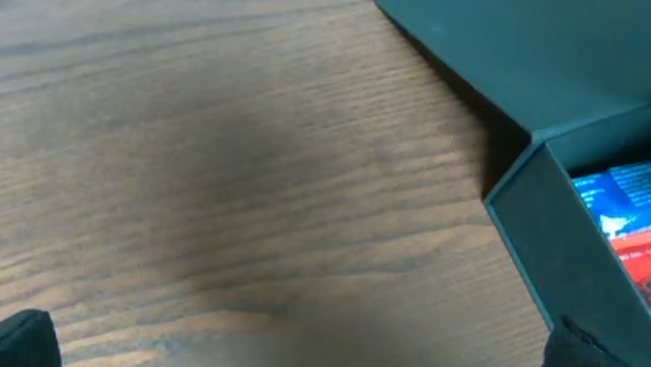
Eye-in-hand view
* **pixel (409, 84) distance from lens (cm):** 36.3
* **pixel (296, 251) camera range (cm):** 31.2
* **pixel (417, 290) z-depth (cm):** 30.8
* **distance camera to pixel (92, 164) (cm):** 32.5
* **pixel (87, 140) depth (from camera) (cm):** 33.2
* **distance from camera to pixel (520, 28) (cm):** 33.4
